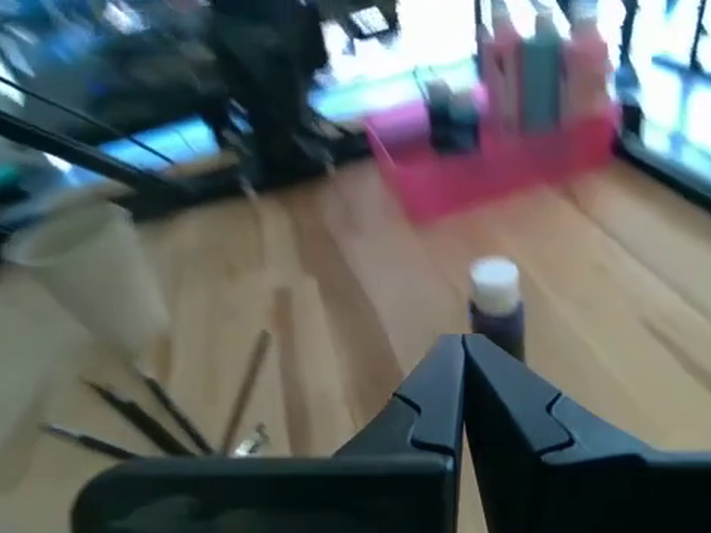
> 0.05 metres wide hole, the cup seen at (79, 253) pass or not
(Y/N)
N
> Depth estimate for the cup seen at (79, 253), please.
0.350 metres
